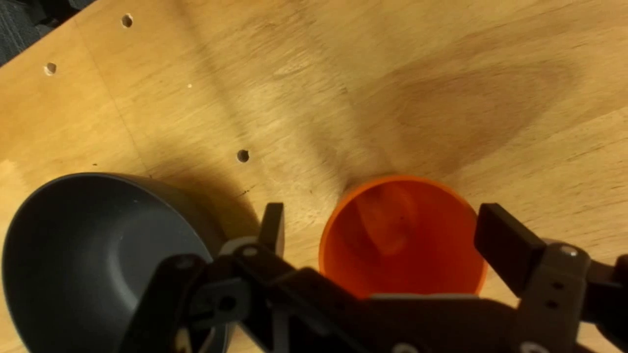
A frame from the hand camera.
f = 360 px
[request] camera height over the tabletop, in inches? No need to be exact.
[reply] approximately 10 in
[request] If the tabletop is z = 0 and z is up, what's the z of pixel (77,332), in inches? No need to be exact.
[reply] approximately 1 in
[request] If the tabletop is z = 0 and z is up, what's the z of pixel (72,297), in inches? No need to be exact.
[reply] approximately 1 in
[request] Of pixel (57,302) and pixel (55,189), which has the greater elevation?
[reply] pixel (55,189)
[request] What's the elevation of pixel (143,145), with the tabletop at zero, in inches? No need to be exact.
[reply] approximately 0 in
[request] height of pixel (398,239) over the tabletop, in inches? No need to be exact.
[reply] approximately 0 in
